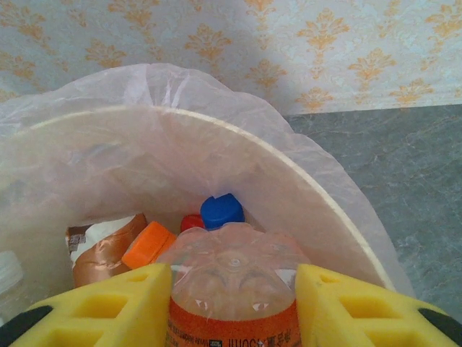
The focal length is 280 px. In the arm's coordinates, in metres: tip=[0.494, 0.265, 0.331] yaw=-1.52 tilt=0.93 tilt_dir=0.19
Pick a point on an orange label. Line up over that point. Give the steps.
Orange label: pixel (234, 331)
Where the gripper would land: (235, 277)
Error right in the image ≈ 0.002 m
Error up in the image ≈ -0.016 m
Image right, in the arm's axes = (cos(yaw), sin(yaw)) = (cos(-1.52), sin(-1.52)) = (0.051, -0.999)
Image up, in the arm's axes = (-sin(yaw), cos(yaw)) = (0.999, 0.051)
Move = error right × image right + error up × image up = 0.002 × (0.051, -0.999) + (-0.016) × (0.999, 0.051) = (-0.016, -0.003) m
Goal = tip + move = (0.494, 0.265) + (-0.016, -0.003) = (0.478, 0.262) m
Distance to move = √((-0.016)² + (-0.003)²) = 0.016 m
Lined up before moving (within 0.02 m)? 0.016 < 0.02, so yes
